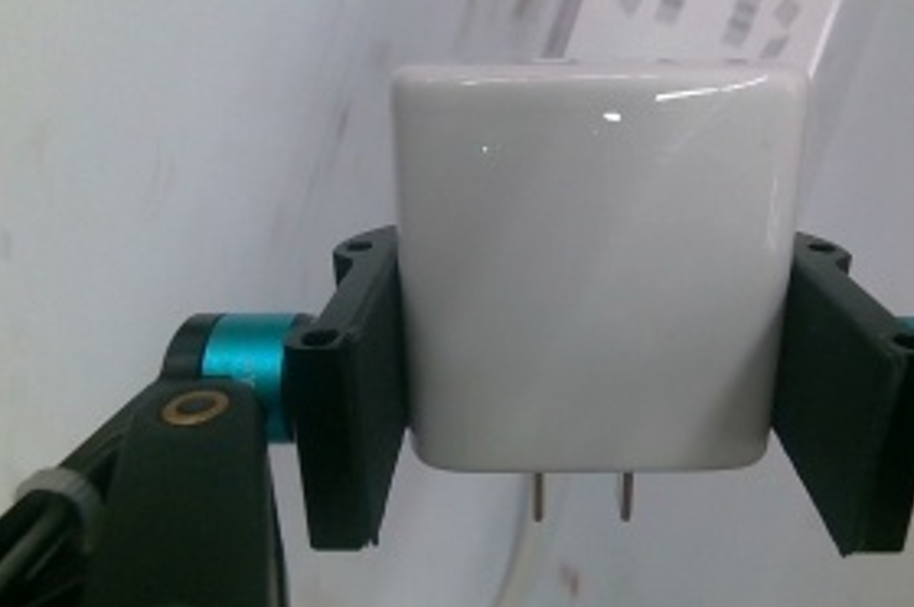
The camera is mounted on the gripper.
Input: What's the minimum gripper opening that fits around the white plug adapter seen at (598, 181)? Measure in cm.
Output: 5.0 centimetres.
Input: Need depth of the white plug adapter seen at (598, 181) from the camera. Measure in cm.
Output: 8.8 centimetres.
